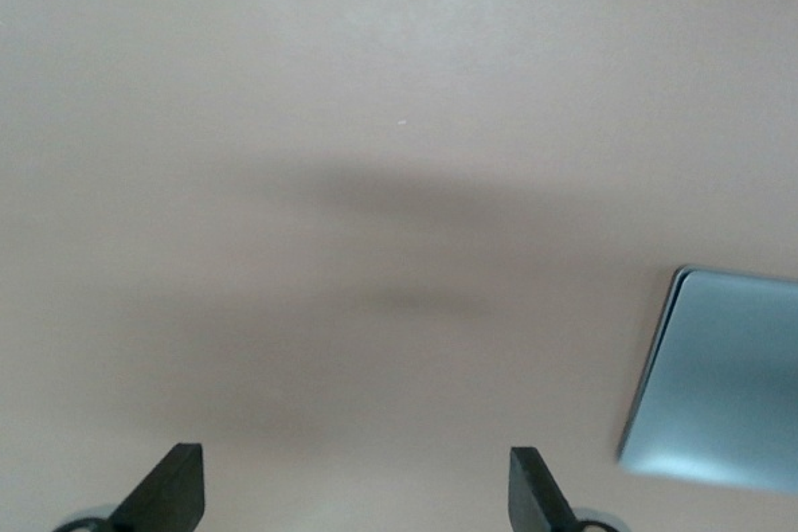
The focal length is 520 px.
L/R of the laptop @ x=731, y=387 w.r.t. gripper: Right
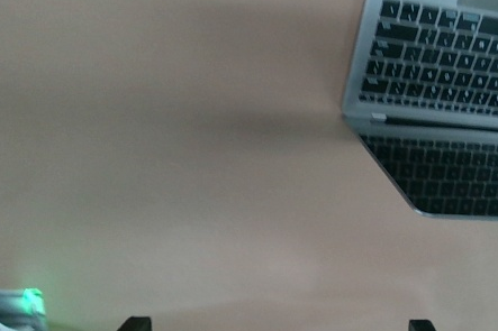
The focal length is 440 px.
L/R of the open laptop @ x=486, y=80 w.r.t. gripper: Right
